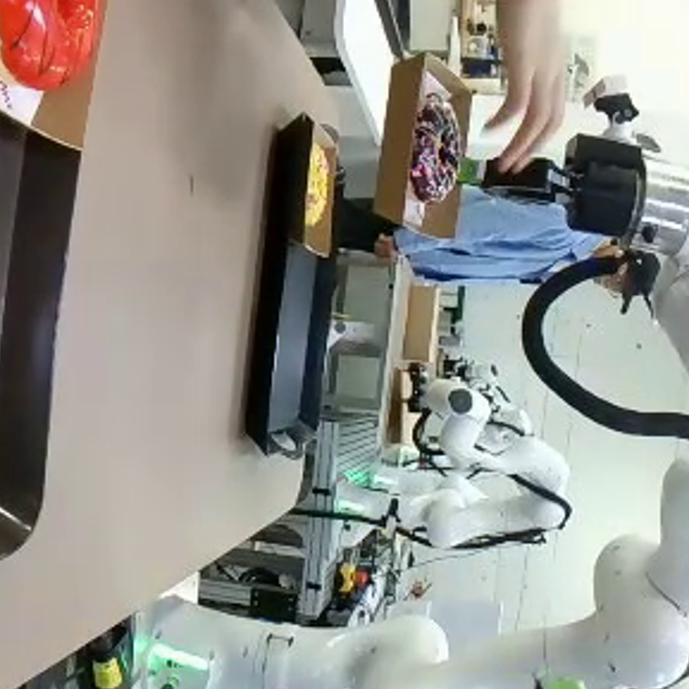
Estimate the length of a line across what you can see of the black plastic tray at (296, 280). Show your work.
Real span ≈ 38.5 cm
Opposite edges: (278, 452), (313, 123)
Span in pixels = √((313 - 278)² + (452 - 123)²) = 331 px
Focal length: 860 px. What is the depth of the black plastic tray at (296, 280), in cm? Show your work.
Depth = focal length × real span / span in pixels = 860 × 38.5 / 331 = 100.0 cm
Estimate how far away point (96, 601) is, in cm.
61.4
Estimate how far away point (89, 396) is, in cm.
57.3
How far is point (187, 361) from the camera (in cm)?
75.9
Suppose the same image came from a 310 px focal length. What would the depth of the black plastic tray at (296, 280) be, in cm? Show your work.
Depth = focal length × real span / span in pixels = 310 × 38.5 / 331 = 36.1 cm
